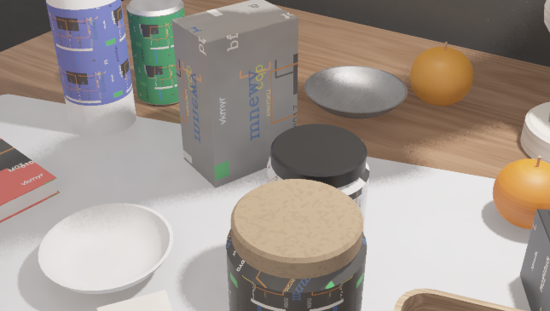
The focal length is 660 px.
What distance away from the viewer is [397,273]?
56.0 centimetres

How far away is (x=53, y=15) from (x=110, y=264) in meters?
0.275

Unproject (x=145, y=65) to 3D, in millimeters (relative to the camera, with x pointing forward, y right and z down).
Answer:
(776, -152, -106)

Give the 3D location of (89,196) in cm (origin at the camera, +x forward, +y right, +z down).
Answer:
(65.2, -18.1, 4.0)

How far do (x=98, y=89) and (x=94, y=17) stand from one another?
8.1 cm

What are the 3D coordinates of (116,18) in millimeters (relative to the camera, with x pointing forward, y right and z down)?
(692, -166, -144)

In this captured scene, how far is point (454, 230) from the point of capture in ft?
1.993

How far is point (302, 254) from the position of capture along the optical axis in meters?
0.353

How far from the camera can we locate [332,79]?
0.839 metres

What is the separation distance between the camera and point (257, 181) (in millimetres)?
672

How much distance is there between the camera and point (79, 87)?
0.711 meters

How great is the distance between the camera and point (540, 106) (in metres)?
0.736

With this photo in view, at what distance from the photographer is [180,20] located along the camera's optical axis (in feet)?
2.027

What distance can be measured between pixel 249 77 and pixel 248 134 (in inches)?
2.40

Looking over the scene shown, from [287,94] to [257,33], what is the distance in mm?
81

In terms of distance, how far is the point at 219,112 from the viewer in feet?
2.033
